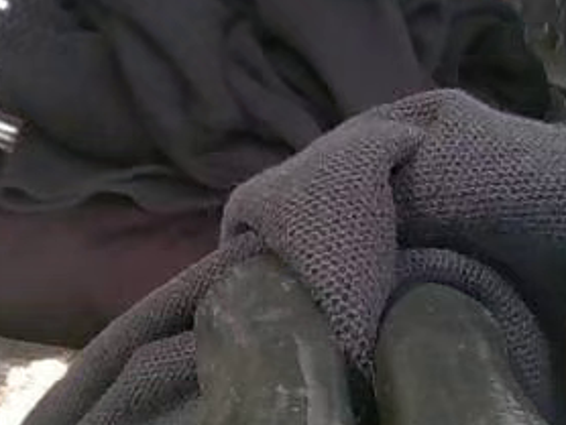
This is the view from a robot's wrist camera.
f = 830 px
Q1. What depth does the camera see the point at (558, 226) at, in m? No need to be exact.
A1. around 0.09m

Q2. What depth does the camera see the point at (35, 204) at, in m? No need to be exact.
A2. around 0.25m

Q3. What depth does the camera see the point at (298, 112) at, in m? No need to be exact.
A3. around 0.25m

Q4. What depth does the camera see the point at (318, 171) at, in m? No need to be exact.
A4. around 0.09m

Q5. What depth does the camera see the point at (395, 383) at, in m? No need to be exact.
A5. around 0.07m

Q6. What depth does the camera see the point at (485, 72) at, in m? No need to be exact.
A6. around 0.36m

